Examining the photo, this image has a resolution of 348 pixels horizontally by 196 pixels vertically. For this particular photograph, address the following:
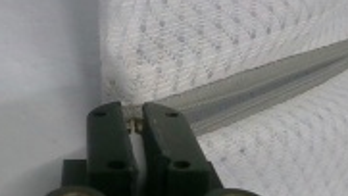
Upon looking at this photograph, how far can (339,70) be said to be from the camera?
20.6cm

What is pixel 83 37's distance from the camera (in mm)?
125

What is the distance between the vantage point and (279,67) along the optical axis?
17.6cm

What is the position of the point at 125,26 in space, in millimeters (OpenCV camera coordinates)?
(-15, -21, 129)

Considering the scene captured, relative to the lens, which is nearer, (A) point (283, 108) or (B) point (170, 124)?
(B) point (170, 124)

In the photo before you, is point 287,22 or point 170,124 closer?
point 170,124

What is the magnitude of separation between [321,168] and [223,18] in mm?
71

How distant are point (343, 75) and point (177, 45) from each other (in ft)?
0.320

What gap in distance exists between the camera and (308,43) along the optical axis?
195 millimetres

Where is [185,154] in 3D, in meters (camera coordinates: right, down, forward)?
(0.002, 0.012, 0.086)

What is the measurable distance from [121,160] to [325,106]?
128 millimetres

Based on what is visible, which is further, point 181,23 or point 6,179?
point 181,23

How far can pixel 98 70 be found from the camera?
0.120m

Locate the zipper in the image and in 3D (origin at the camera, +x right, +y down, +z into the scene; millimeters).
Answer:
(293, 74), at (47, -9, 182)

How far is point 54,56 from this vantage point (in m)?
0.121

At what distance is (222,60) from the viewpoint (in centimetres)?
15.5

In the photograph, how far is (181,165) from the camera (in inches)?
3.31

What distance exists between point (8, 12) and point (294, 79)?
0.386 feet
